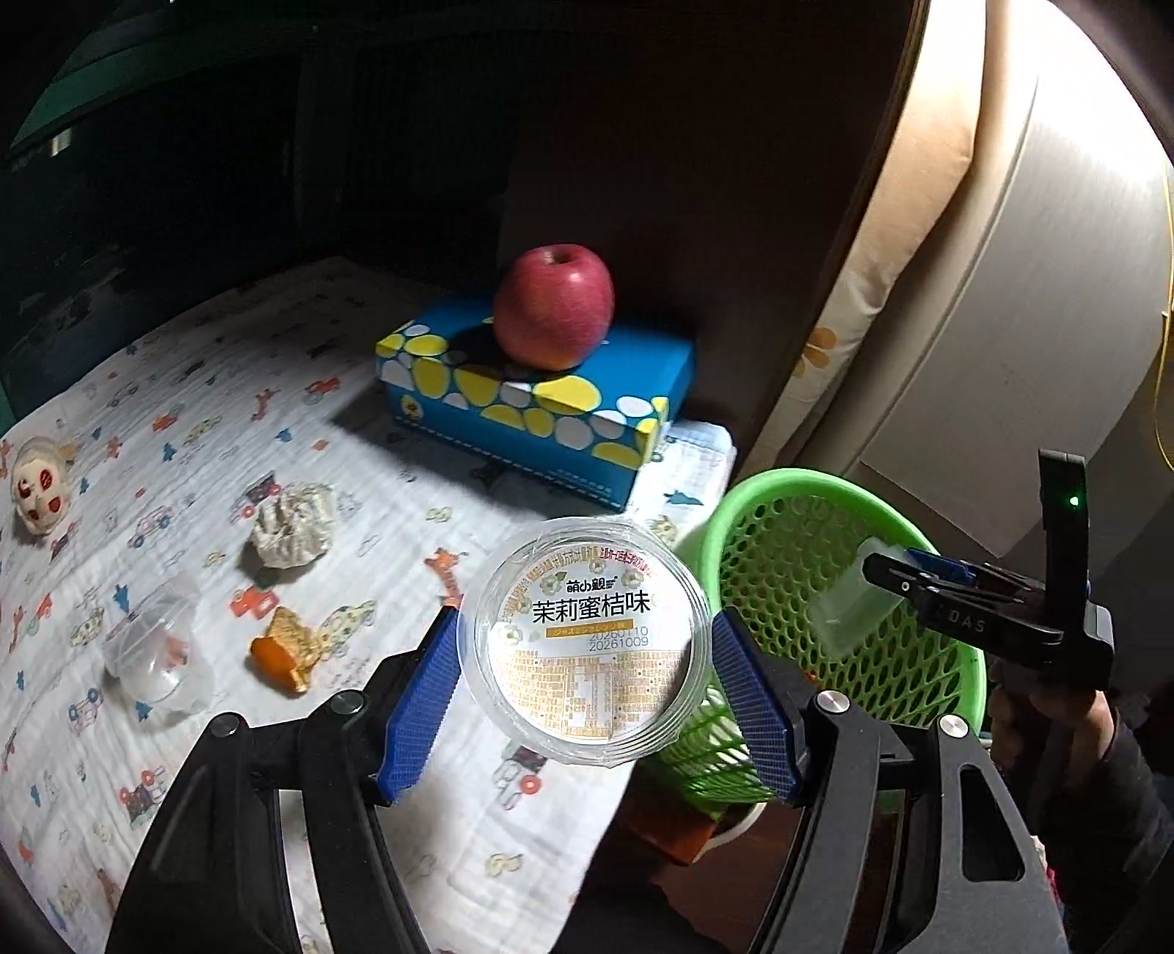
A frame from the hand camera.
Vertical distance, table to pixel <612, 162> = 22.1 centimetres.
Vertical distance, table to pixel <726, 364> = 7.0 centimetres.
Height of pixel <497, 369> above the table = 8.4 centimetres.
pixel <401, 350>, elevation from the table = 8.1 centimetres.
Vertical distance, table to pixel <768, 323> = 12.3 centimetres.
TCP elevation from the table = 14.0 centimetres.
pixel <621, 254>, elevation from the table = 13.8 centimetres.
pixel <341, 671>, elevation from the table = 0.0 centimetres.
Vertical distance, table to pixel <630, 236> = 15.7 centimetres.
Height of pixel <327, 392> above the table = 0.0 centimetres.
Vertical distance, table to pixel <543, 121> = 25.1 centimetres.
